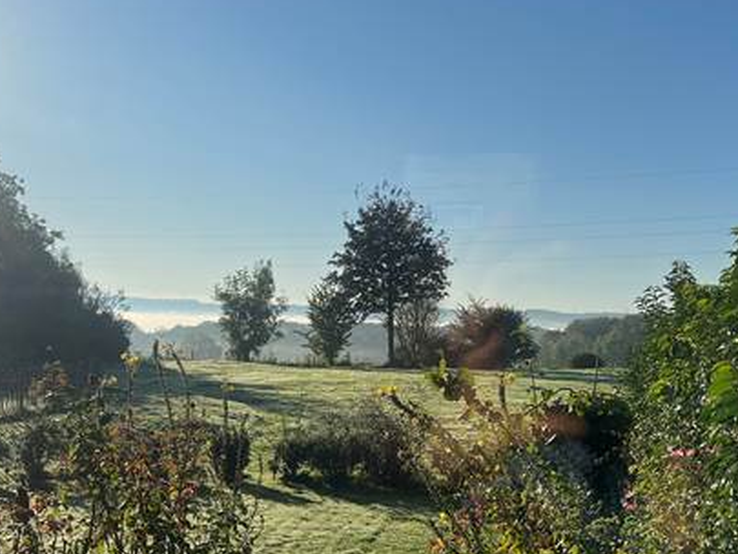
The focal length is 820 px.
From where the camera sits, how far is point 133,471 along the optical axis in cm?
450

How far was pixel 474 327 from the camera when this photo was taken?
126 ft

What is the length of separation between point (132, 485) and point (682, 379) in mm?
3609

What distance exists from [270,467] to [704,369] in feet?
36.5

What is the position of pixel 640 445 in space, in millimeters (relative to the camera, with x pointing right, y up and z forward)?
(2692, -1701, 8541)

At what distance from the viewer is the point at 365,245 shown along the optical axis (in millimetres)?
48846

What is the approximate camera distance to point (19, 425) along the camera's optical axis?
14.2 m

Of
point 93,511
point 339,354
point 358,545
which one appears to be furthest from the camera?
point 339,354

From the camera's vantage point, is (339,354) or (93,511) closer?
(93,511)

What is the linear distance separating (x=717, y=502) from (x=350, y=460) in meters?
10.7

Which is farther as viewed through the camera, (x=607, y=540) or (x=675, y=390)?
(x=675, y=390)

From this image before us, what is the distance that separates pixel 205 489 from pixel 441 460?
1621 millimetres

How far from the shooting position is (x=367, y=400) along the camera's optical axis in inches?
658

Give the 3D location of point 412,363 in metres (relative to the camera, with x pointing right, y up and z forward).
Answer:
(2.02, -4.18, 39.80)

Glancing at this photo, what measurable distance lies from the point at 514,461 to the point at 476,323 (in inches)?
1321

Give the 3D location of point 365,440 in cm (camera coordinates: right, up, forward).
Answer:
(-8, -282, 1416)

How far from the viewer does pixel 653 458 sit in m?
6.85

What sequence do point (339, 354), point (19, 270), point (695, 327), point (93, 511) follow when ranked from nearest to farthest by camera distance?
1. point (93, 511)
2. point (695, 327)
3. point (19, 270)
4. point (339, 354)

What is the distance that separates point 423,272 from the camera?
160 ft

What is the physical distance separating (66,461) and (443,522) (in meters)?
2.42

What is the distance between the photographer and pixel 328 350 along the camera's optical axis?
161 ft

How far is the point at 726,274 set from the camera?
4.81 meters

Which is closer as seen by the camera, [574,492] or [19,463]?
[574,492]
